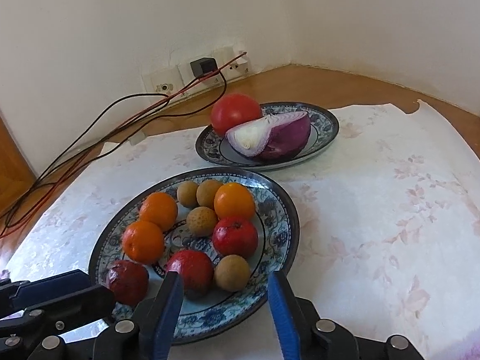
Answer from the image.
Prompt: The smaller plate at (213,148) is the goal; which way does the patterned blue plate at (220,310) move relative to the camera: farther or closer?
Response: Farther.

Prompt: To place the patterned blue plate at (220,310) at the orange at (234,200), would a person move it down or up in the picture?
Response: Up.

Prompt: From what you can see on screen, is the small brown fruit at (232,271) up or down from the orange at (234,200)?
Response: Down.

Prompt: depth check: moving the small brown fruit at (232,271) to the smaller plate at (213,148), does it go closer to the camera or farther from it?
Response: Farther.

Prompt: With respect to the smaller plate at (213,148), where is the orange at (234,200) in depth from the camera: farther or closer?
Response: Closer.

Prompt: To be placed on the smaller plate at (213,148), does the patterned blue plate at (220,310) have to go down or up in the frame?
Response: Up.

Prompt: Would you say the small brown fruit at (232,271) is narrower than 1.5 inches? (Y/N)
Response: Y.

